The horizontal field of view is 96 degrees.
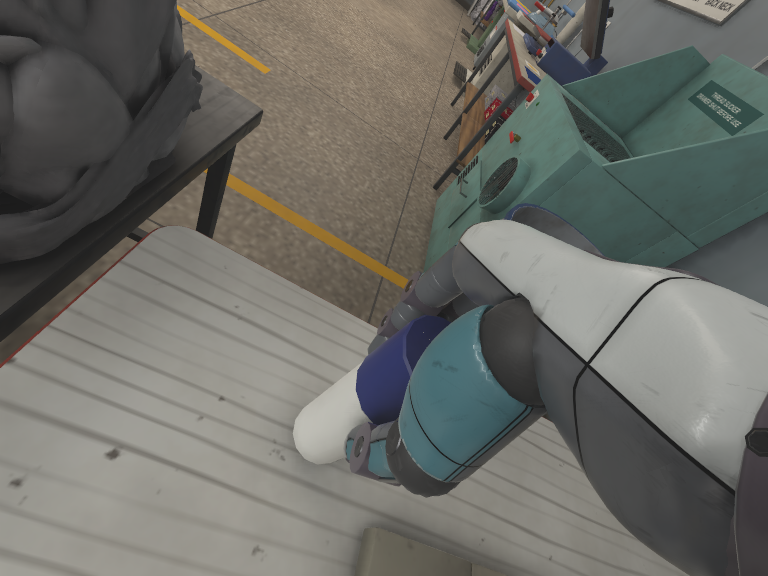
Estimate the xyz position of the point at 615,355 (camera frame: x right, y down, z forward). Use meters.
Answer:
(0.046, 0.013, 0.068)

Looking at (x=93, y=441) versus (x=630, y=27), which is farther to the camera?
(x=630, y=27)

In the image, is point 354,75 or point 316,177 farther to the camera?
point 354,75

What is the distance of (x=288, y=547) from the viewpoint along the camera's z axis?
24.8 centimetres

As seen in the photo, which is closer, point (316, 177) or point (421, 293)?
point (421, 293)

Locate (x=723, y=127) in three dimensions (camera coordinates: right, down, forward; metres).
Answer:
(1.252, -0.592, 1.267)

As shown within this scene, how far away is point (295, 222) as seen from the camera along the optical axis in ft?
4.846

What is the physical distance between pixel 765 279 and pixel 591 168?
0.616 metres

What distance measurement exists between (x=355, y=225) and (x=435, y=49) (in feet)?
12.273

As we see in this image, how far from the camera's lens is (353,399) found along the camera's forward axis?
0.193 metres

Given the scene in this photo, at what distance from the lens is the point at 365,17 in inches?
136.90

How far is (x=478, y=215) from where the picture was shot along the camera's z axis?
1487mm

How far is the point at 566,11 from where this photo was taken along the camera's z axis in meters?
3.483

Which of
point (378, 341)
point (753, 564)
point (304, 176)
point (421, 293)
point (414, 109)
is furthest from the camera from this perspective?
point (414, 109)

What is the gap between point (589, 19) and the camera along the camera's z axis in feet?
7.494

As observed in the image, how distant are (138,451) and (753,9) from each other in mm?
2735

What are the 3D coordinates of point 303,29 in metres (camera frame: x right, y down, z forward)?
(-0.601, -1.929, 2.564)

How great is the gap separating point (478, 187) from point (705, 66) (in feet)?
3.503

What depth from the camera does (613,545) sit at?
407mm

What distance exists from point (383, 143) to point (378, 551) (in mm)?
2308

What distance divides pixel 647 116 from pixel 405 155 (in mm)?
1312

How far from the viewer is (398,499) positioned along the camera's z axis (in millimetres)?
307

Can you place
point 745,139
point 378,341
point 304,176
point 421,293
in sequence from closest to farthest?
point 421,293, point 378,341, point 745,139, point 304,176
